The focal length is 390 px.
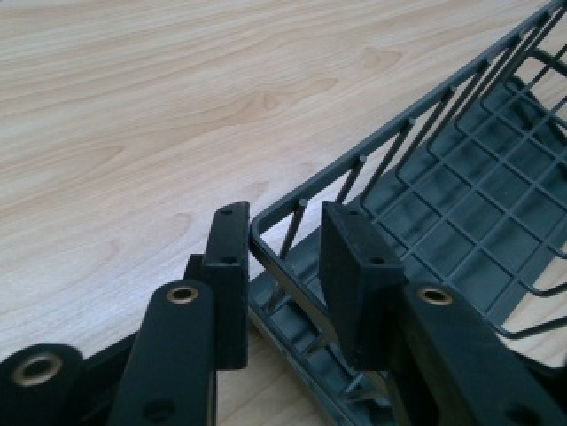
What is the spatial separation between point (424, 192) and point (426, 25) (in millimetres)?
188

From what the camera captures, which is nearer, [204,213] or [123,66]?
[204,213]

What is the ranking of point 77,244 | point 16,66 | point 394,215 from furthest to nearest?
point 16,66 > point 394,215 > point 77,244

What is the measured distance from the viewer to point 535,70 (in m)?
0.34

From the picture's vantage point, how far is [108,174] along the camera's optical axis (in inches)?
8.72

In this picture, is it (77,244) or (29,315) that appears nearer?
(29,315)

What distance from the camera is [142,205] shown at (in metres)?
0.22

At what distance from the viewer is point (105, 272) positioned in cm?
19.3

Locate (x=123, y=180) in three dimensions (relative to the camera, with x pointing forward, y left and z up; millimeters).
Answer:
(222, 96, 20)

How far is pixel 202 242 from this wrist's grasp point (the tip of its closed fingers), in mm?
107

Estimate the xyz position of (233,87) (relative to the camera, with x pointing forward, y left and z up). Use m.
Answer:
(0.273, 0.037, 0.089)

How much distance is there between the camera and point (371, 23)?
0.34 meters

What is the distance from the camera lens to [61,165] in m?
0.22

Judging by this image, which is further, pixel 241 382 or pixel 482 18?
pixel 482 18

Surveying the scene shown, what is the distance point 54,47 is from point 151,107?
3.70 inches

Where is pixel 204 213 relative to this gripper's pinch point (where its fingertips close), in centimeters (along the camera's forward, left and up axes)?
(10.6, 4.5, 0.7)

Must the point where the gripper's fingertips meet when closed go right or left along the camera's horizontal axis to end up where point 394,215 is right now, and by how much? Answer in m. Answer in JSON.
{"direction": "right", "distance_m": 0.064}

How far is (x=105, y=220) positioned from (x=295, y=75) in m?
0.17

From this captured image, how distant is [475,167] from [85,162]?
24.5cm

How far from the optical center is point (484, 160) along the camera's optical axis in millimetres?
264

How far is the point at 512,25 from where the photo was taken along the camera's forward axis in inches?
14.34

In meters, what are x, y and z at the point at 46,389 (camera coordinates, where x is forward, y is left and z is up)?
(0.050, 0.033, -0.024)

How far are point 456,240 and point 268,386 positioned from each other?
133 millimetres

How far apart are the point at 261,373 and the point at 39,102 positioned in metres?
0.22

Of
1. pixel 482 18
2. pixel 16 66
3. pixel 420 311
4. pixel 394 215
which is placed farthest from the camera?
pixel 482 18

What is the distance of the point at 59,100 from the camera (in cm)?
24.2

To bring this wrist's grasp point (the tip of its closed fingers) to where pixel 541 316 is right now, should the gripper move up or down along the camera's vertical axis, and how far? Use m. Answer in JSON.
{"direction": "down", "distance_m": 0.050}
